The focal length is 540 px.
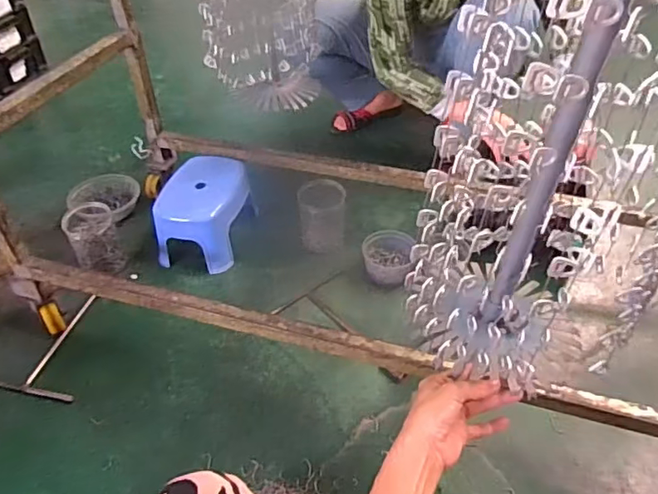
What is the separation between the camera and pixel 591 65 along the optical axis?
431 millimetres

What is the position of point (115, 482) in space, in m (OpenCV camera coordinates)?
(-0.332, 0.365, 0.841)

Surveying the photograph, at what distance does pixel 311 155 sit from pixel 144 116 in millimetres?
419

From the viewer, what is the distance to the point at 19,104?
3.103ft

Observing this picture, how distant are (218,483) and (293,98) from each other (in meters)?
0.863

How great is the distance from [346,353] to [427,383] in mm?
316

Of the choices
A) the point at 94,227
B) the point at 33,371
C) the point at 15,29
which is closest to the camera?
the point at 33,371

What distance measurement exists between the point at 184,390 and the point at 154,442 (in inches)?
3.93

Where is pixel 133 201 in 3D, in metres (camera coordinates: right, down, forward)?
(-0.483, -0.112, 1.340)

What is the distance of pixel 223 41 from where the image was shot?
1.049 metres

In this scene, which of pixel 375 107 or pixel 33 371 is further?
pixel 375 107

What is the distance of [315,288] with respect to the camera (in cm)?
113.4

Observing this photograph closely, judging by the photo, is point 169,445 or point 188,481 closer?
point 188,481

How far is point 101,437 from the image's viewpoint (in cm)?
90.0

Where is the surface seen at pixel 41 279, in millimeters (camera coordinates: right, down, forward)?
(-526, 58, 992)

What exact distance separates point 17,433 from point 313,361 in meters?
0.512

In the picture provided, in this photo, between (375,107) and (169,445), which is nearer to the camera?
(169,445)

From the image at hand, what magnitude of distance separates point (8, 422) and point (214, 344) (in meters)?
0.364

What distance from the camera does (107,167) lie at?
1.572m

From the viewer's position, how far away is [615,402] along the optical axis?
0.762m

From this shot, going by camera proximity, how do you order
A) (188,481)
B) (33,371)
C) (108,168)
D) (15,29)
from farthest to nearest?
(15,29) > (108,168) > (33,371) > (188,481)

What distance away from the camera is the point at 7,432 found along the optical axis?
910mm

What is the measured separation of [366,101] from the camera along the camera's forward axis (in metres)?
1.609
